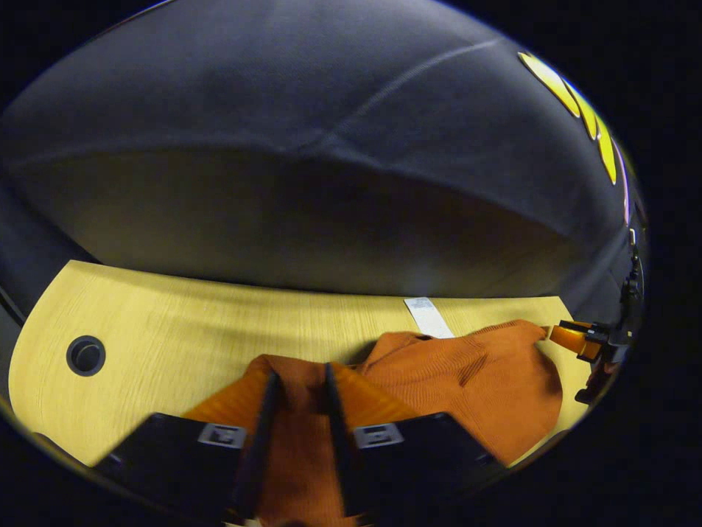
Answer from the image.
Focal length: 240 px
Of the two, the surface at (343, 128) and the wooden table seen at (191, 323), the one nearest the camera is the surface at (343, 128).
Of the two, the surface at (424, 306) and the surface at (245, 324), the one nearest the camera is the surface at (245, 324).
Of the two, the surface at (206, 290) and the surface at (357, 174), the one nearest the camera is the surface at (357, 174).
The estimated depth of the surface at (110, 290) from the camera is 14.4 cm.
The range from the camera to the surface at (408, 371) is 16.6 cm.
